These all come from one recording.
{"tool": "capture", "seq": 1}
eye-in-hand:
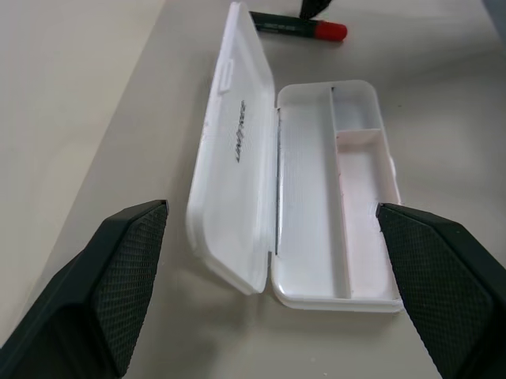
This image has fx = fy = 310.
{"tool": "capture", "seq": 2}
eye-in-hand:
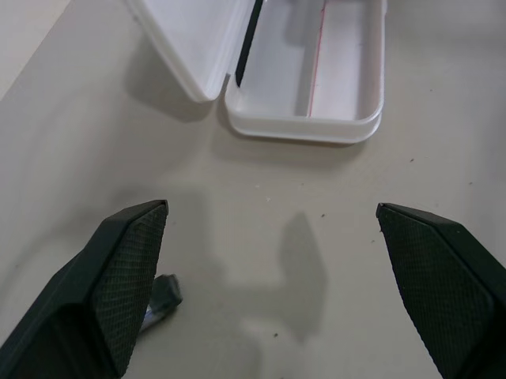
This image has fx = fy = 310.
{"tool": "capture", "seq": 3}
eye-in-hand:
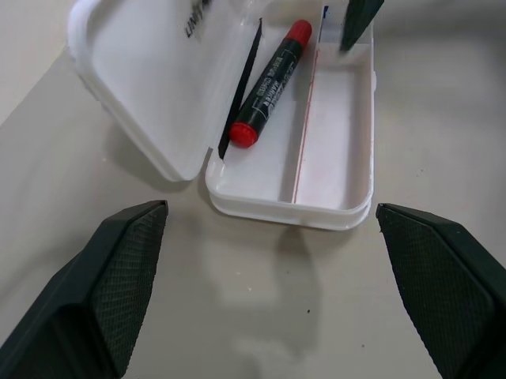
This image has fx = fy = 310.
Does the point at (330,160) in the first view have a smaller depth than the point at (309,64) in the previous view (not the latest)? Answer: no
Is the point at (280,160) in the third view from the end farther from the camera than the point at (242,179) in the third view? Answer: yes
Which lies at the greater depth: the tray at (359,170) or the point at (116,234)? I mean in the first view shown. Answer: tray at (359,170)
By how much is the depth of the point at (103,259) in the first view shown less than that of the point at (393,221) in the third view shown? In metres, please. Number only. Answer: 0.032
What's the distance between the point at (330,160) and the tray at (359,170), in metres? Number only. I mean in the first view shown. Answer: 0.025
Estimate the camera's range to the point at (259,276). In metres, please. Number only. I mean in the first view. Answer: 0.199
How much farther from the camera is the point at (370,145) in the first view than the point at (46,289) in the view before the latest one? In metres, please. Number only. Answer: 0.219
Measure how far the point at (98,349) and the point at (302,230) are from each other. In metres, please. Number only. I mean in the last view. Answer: 0.136
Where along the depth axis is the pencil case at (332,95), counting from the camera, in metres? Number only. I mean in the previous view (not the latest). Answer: 0.212
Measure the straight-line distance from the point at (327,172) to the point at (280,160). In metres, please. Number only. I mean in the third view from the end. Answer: 0.042
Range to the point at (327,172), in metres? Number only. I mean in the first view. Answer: 0.267
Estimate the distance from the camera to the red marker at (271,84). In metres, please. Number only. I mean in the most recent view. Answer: 0.214
